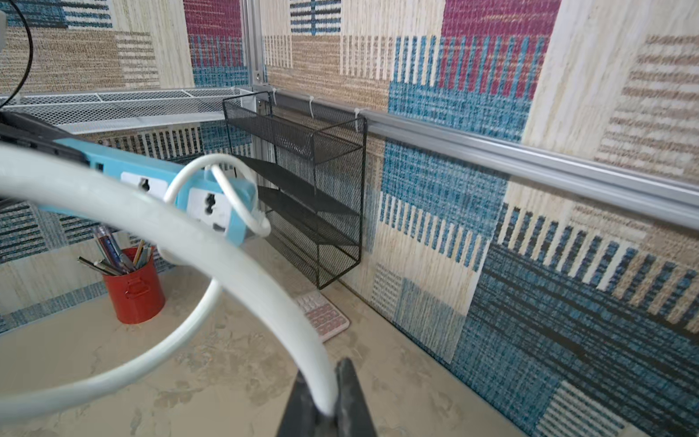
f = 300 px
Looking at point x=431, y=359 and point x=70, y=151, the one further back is point x=431, y=359.
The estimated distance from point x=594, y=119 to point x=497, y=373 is 38.1 cm.
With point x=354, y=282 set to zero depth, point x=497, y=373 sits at -20.6 cm.
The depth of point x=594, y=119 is 34.5 cm.
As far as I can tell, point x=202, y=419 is 45.0 cm from the camera.
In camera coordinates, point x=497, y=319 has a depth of 49.8 cm.
